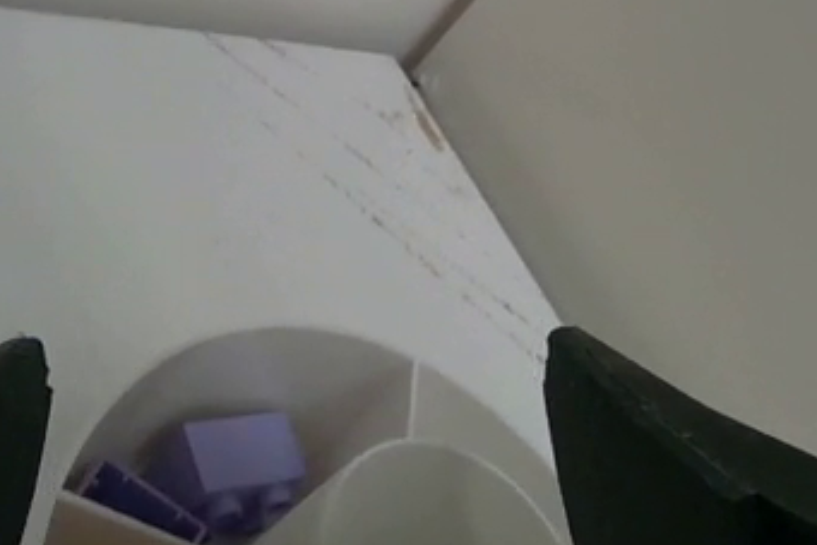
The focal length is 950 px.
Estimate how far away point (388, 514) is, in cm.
19.9
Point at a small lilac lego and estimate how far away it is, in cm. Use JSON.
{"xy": [231, 466], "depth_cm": 22.7}
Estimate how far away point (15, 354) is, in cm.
13.7
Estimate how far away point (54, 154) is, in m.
0.35
